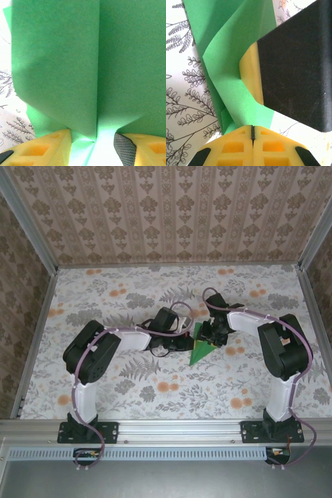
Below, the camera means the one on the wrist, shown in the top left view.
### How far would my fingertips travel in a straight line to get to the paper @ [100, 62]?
5.2 centimeters

